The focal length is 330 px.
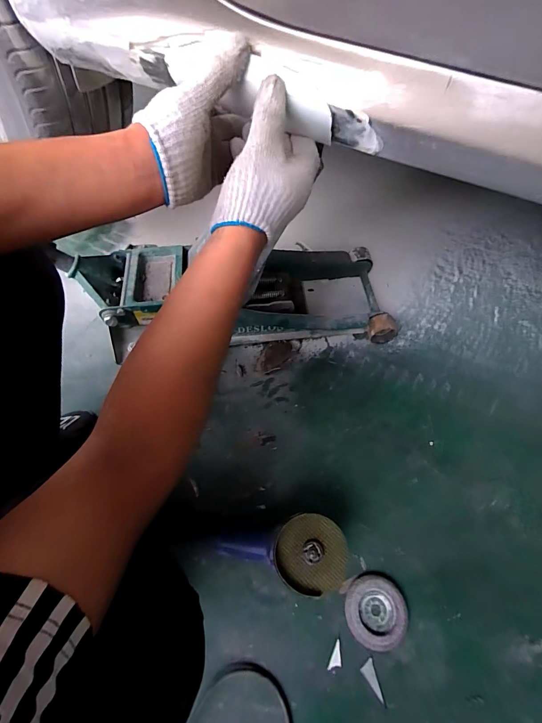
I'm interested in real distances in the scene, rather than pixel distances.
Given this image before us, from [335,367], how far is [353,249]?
31.7 centimetres

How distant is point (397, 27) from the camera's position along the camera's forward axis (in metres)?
0.26

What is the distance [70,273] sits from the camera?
628 millimetres

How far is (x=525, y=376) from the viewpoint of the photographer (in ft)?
2.37

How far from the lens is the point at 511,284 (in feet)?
2.79

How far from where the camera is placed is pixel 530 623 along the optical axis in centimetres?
51.4

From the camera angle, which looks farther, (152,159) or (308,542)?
(308,542)

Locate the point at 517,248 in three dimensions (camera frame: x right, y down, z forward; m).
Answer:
(0.681, -0.312, 0.919)

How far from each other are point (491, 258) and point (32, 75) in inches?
40.50

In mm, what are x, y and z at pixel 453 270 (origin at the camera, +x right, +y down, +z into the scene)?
(481, -241, 878)

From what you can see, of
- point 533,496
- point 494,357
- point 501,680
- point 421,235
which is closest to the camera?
point 501,680

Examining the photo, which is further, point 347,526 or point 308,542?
point 347,526

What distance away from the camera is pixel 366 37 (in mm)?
268

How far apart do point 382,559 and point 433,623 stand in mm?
104

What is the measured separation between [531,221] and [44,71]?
1193 mm

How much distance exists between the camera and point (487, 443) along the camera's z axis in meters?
0.64

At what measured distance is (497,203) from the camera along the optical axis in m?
1.02

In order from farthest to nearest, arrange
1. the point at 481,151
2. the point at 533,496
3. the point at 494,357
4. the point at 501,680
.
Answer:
the point at 494,357 > the point at 533,496 > the point at 501,680 > the point at 481,151

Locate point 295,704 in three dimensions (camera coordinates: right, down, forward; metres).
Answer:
(0.034, 0.476, 0.462)

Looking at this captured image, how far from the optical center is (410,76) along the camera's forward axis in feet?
0.90

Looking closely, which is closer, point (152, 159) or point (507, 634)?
point (152, 159)

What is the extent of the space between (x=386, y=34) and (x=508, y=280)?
79.2 cm

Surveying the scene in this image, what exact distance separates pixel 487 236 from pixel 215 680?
1166mm
